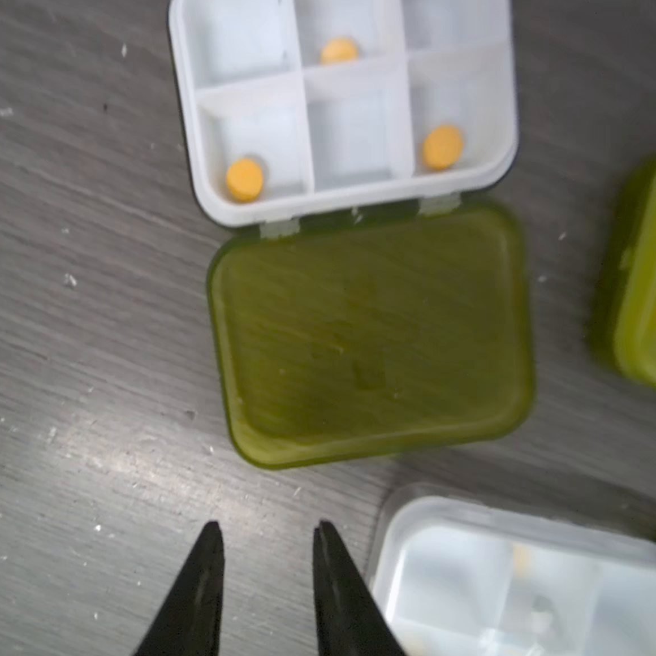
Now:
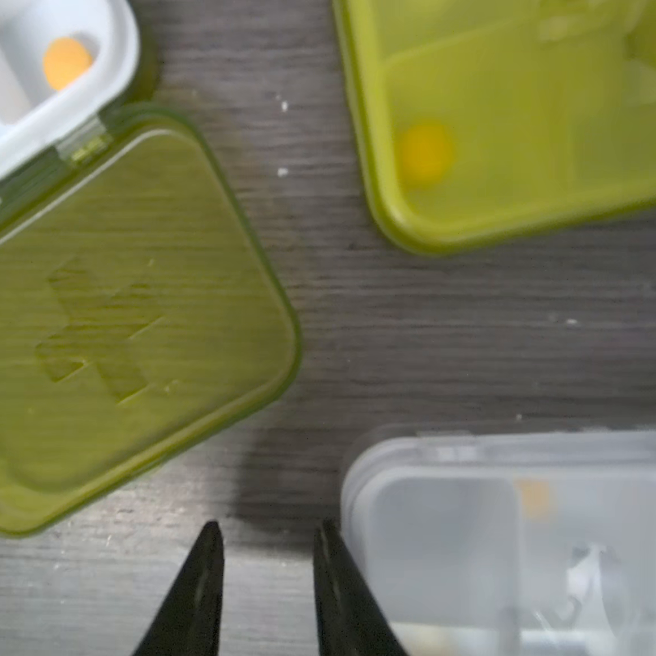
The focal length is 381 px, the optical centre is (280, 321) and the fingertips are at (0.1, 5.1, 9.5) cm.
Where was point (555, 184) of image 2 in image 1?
out of view
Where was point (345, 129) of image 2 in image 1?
[595, 271]
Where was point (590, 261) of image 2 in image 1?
out of view
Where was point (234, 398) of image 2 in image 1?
[448, 423]
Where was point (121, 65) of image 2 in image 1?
[495, 172]
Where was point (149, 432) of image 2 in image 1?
[369, 423]
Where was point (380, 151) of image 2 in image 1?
[646, 308]
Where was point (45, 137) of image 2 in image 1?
[418, 192]
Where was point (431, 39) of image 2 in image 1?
out of view
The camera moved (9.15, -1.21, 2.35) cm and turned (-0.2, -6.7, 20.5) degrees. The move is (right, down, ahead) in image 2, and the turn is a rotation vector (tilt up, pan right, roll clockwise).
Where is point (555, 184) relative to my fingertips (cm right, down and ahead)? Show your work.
In image 1: out of view, so can't triangulate
Depth ≈ 7.6 cm
Right of the camera = (x − centre x) × depth / focal length = (555 − 280) × 7.6 / 381 = 5.5 cm
Down from the camera = (y − centre y) × depth / focal length = (184 − 321) × 7.6 / 381 = -2.7 cm
From the fingertips = (right, down, depth) − fingertips = (5.5, -2.7, 7.6) − (0.1, 5.1, 9.5) = (5.4, -7.8, -1.9) cm
Between the fingers? no
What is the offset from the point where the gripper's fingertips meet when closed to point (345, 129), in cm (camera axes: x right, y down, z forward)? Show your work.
In image 1: (595, 271)
Lens distortion: small
Corrected for the turn = (595, 271) rotated by (0.2, 6.7, -20.5) degrees = (634, 137)
Shift in x = 634 − 345 = 289 px
Pixels from centre = 634 − 280 = 354 px
Depth = (focal length × move right − pixels from centre × move ahead) / shift = (381 × 9.15 − 354 × 2.35) / 289 = (3486.15 − 831.9) / 289 = 2654.25 / 289 = 9.2 cm
Right of the camera ≈ 1.6 cm
Down from the camera ≈ -4.3 cm
From the fingertips = (right, down, depth) − fingertips = (1.6, -4.3, 9.2) − (0.1, 5.1, 9.5) = (1.5, -9.4, -0.3) cm
Between the fingers? no
